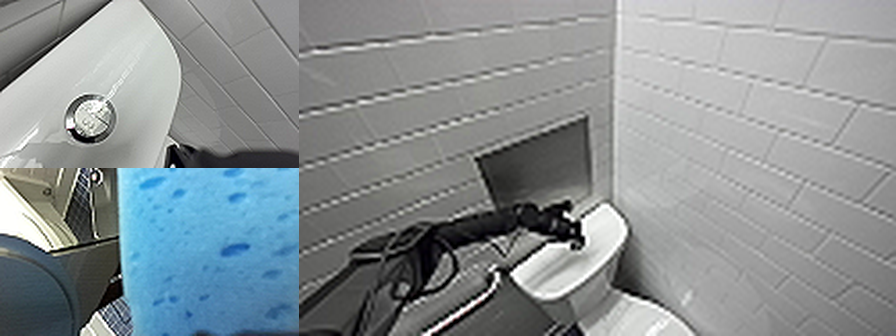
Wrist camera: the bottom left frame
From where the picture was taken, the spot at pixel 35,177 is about 33.5 in away.
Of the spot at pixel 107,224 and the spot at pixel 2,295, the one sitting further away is the spot at pixel 107,224.
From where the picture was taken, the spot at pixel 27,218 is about 27.4 in away.
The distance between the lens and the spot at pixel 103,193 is 24.3 in.
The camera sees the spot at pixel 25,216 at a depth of 27.5 in.
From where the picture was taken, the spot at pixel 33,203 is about 33.7 in away.
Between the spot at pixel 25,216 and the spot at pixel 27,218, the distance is 0.6 in.
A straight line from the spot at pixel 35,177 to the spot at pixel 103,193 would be 19.2 in long.
